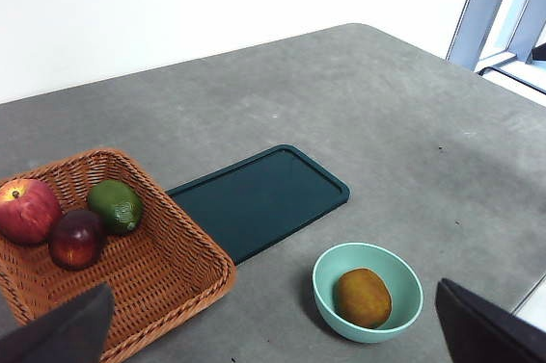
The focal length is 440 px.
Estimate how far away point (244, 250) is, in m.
0.565
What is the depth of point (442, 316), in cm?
11.8
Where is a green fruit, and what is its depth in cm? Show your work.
Location: (115, 204)
Edges: (100, 182), (133, 231)
Span in pixels = √((133 - 100)² + (231 - 182)²) = 59 px
True span ≈ 7.6 cm
Distance from the camera = focal length · true span / span in pixels = 440 · 7.6 / 59 = 56.7 cm
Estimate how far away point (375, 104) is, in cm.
91.0
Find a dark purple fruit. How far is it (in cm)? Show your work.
Location: (76, 238)
Edges: (77, 210), (77, 270)
Span in pixels = 270 - 210 = 60 px
True span ≈ 6.7 cm
Distance from the camera = focal length · true span / span in pixels = 440 · 6.7 / 60 = 49.1 cm
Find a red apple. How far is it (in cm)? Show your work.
Location: (23, 210)
Edges: (2, 186), (49, 233)
Span in pixels = √((49 - 2)² + (233 - 186)²) = 66 px
True span ≈ 7.4 cm
Distance from the camera = focal length · true span / span in pixels = 440 · 7.4 / 66 = 49.3 cm
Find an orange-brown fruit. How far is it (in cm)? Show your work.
Location: (364, 298)
Edges: (363, 269), (363, 326)
Span in pixels = 326 - 269 = 57 px
True span ≈ 6.6 cm
Distance from the camera = focal length · true span / span in pixels = 440 · 6.6 / 57 = 50.9 cm
